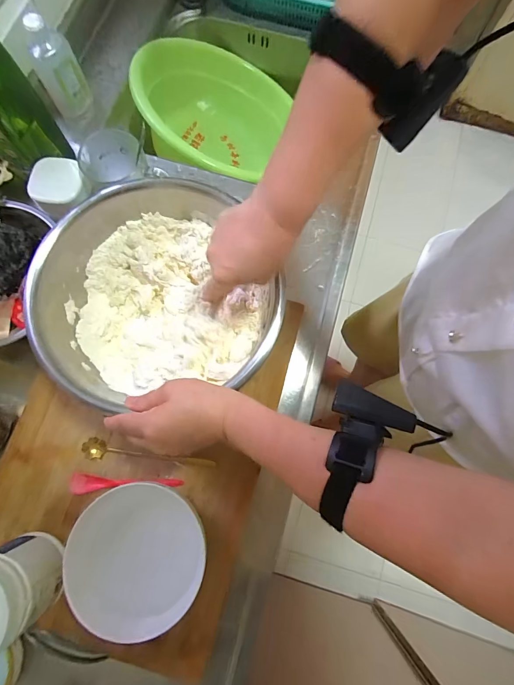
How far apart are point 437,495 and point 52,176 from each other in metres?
0.553

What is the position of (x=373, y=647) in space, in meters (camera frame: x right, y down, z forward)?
(0.284, 0.745, 0.862)

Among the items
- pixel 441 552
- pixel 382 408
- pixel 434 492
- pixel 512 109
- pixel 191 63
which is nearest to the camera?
pixel 441 552

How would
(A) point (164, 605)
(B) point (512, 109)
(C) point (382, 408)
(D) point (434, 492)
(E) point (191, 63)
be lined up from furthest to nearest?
1. (B) point (512, 109)
2. (E) point (191, 63)
3. (A) point (164, 605)
4. (C) point (382, 408)
5. (D) point (434, 492)

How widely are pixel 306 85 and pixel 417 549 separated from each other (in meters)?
0.334

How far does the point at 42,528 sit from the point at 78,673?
0.181 m

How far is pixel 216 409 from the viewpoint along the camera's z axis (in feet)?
1.067

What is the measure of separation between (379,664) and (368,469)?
88.4 centimetres

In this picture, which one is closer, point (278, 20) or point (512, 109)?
point (278, 20)

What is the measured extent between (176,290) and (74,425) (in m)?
0.226

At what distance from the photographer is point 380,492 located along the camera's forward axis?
0.257 meters

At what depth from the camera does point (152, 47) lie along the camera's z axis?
599 millimetres

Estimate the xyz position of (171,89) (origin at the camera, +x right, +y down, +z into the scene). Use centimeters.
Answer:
(-18.0, -53.0, 72.0)

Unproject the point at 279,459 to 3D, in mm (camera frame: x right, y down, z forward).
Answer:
(19, 100, 299)

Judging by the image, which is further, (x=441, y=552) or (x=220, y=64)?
(x=220, y=64)

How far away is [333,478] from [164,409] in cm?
16.2

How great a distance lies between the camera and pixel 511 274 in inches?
8.88

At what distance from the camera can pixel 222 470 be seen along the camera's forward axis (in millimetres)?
460

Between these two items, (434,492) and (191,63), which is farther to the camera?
(191,63)

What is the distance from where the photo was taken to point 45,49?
1.618 ft

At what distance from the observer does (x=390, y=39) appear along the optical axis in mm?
226

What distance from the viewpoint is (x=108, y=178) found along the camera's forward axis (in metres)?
0.507

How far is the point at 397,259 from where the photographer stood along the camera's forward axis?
141.0 cm
